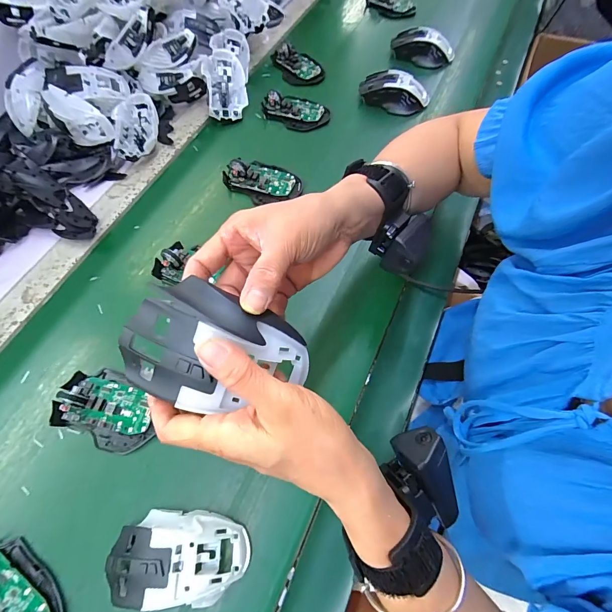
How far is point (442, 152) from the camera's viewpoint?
326 mm

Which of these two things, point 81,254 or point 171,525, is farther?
point 81,254

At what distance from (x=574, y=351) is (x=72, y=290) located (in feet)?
1.697

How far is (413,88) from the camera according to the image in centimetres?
53.5

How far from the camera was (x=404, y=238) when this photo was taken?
274mm

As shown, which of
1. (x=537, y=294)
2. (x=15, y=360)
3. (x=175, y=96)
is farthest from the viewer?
(x=175, y=96)

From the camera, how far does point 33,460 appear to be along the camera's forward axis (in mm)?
333

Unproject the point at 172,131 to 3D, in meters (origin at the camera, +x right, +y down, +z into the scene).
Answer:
(-0.220, -0.287, 0.547)

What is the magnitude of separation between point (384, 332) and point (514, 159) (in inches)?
8.19

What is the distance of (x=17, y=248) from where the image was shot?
0.457m

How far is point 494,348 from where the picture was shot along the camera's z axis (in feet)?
0.878

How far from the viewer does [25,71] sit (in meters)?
0.500

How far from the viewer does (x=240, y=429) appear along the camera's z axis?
0.583 ft

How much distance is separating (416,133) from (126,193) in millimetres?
411

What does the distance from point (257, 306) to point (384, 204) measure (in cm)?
14.8

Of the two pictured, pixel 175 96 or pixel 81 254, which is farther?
pixel 175 96

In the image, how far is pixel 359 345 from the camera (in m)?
0.385

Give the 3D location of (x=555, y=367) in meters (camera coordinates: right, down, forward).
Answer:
(0.165, 0.040, 0.219)

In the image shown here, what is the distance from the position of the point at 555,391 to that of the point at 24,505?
465 millimetres

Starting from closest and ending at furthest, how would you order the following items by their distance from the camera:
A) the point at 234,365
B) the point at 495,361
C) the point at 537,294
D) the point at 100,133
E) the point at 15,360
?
the point at 234,365, the point at 537,294, the point at 495,361, the point at 15,360, the point at 100,133

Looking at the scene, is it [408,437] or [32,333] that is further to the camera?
[32,333]

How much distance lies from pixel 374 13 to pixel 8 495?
958mm

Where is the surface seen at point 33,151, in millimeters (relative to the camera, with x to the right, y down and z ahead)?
(-412, -233, 501)
